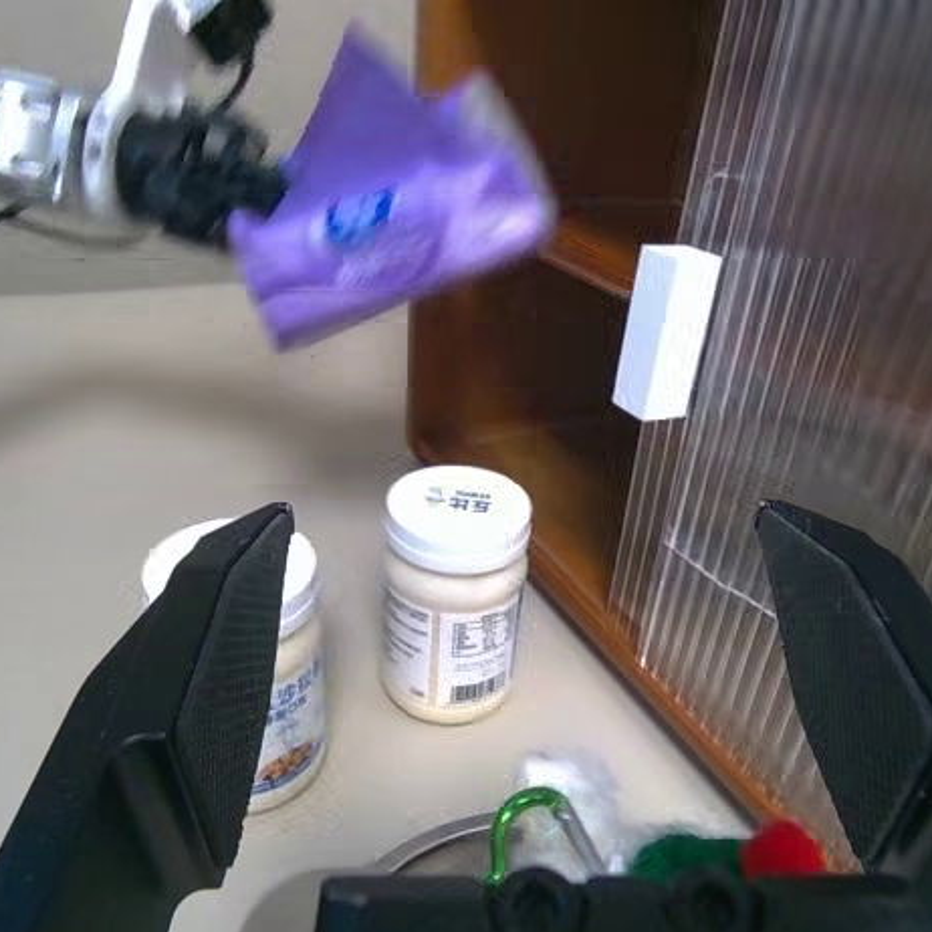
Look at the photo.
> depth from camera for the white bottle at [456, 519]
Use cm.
About 29.3 cm from the camera.
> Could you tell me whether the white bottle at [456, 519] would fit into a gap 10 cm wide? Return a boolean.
true
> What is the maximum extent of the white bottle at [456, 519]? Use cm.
close to 10.3 cm
